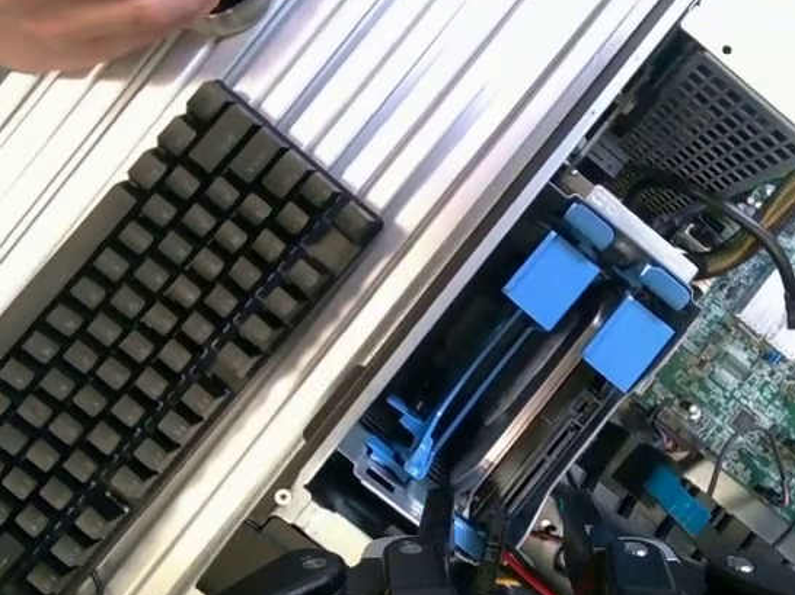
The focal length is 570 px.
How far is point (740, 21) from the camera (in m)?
0.175
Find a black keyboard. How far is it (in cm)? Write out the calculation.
Pixel: (235, 234)
Endpoints: (45, 307), (198, 435)
Span in the image = sqrt((198 - 45)^2 + (435 - 307)^2) = 199 px
Real span: about 10.4 cm
Distance from the camera = focal length * real span / span in the image = 570 * 10.4 / 199 = 29.8 cm
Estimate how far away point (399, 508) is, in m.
0.186
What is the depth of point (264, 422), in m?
0.331
